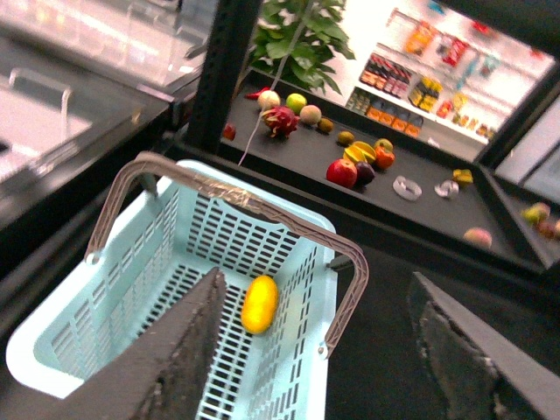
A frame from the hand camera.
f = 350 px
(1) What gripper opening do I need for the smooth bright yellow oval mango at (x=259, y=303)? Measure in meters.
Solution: I'd estimate 0.059 m.
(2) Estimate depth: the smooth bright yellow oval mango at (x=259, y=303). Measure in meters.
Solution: Roughly 0.594 m.
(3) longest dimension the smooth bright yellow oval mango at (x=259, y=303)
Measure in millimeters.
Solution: About 106 mm.
